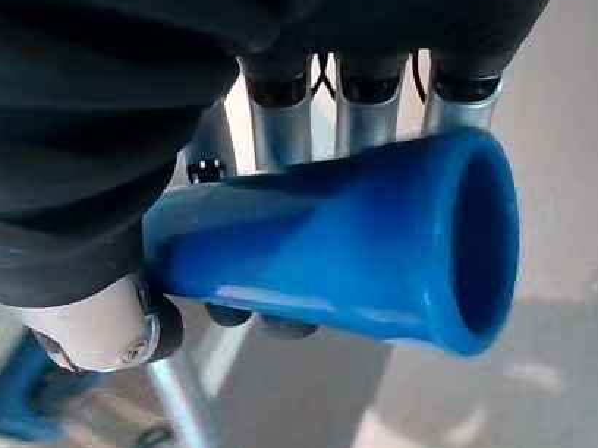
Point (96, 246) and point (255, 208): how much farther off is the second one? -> 3 cm
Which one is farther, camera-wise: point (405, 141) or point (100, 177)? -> point (405, 141)
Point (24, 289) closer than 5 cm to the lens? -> no
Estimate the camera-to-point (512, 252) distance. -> 11 cm
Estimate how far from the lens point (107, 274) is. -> 10 cm
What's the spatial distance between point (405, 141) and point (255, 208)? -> 4 cm
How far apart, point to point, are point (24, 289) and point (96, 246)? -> 2 cm
